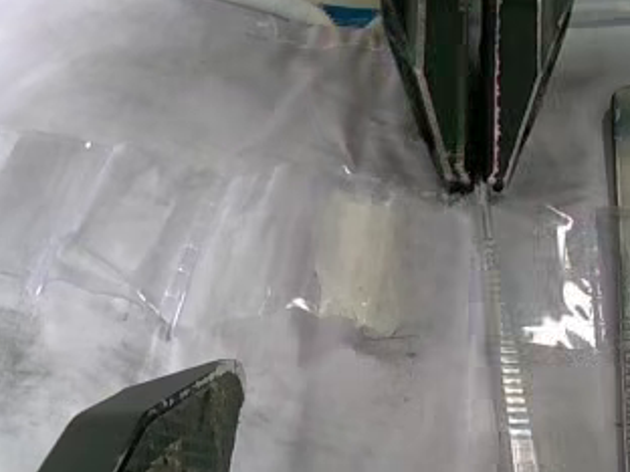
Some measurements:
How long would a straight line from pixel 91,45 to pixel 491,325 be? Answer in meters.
roughly 0.117 m
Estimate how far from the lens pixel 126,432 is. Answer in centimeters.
roughly 7.3 cm
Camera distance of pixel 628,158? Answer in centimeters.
roughly 13.8 cm
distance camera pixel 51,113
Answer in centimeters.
roughly 17.4 cm
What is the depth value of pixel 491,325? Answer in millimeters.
roughly 117 mm
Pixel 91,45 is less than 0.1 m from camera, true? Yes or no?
no
